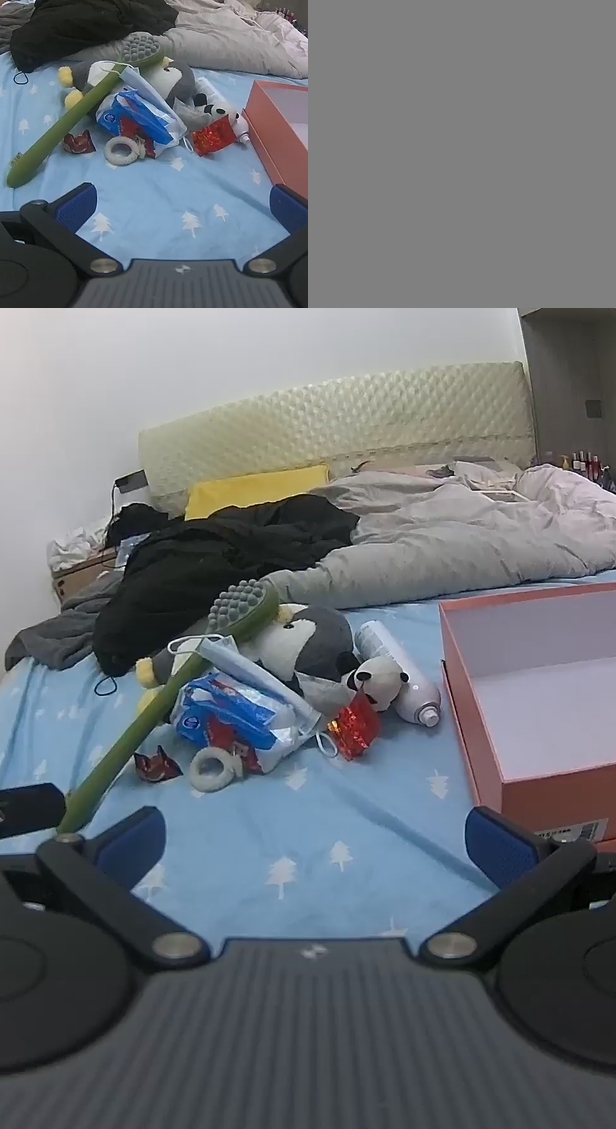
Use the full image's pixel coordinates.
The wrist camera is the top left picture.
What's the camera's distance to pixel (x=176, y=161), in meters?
0.53 metres
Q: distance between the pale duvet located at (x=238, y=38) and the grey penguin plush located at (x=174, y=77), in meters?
0.42 metres
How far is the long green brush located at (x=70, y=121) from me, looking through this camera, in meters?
0.48 metres
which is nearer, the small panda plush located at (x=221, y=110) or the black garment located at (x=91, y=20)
the small panda plush
